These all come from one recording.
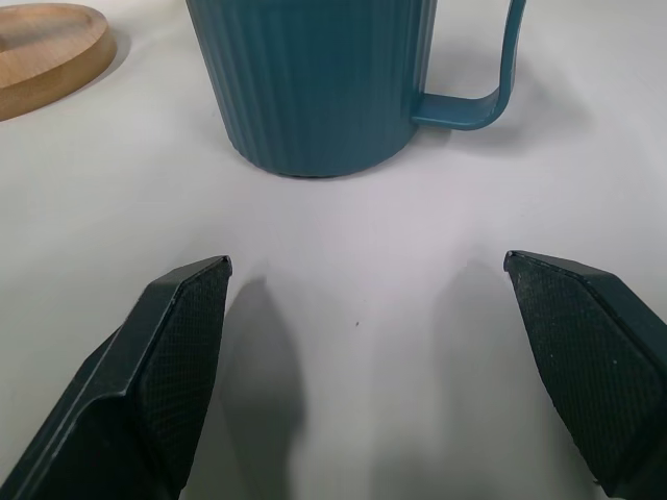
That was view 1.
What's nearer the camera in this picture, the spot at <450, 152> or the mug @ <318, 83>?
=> mug @ <318, 83>
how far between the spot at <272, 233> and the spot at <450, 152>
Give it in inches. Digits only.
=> 3
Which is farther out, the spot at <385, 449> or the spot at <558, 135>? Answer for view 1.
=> spot at <558, 135>
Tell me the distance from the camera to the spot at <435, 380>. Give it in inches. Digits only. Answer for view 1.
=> 4
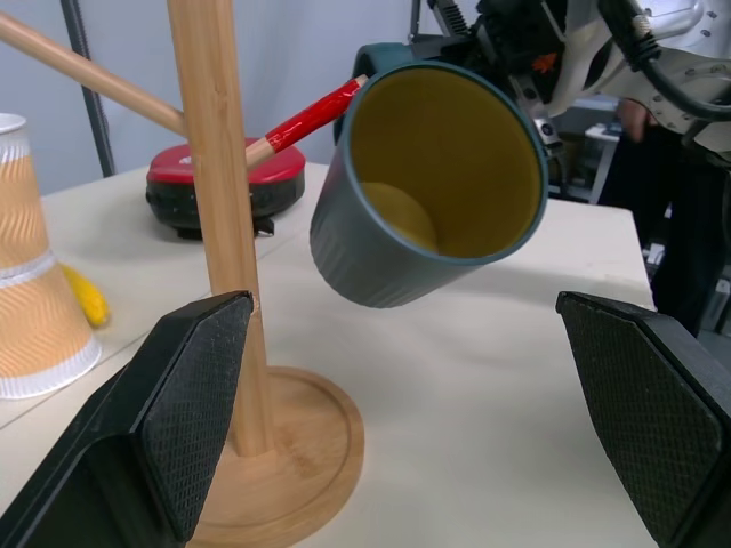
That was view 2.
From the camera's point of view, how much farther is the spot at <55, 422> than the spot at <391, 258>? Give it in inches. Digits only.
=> 5
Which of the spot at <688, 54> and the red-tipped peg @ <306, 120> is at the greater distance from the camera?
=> spot at <688, 54>
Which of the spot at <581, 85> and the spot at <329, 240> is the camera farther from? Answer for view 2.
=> spot at <581, 85>
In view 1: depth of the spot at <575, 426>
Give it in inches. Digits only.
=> 3
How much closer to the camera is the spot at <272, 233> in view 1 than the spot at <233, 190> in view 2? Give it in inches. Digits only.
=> 2
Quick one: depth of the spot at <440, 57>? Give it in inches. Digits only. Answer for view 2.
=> 9
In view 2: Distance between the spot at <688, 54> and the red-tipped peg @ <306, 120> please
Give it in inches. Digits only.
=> 8
